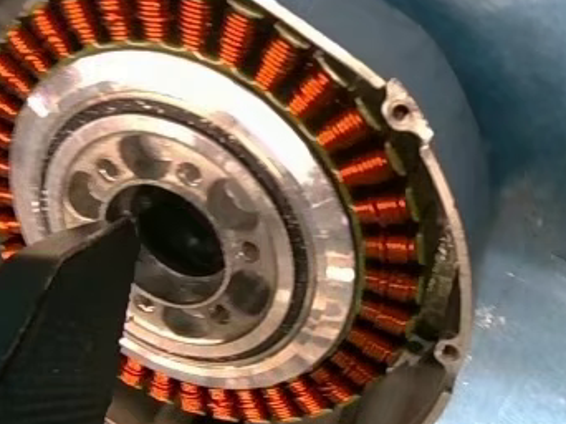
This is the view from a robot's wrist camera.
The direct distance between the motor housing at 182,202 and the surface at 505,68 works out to 2 inches.
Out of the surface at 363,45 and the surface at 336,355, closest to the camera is the surface at 363,45.
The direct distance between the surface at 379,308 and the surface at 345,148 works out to 1 inch.
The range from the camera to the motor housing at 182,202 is 4 inches.
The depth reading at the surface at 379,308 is 4 inches.
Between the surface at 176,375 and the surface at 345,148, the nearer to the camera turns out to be the surface at 345,148.
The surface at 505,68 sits 4 inches from the camera.
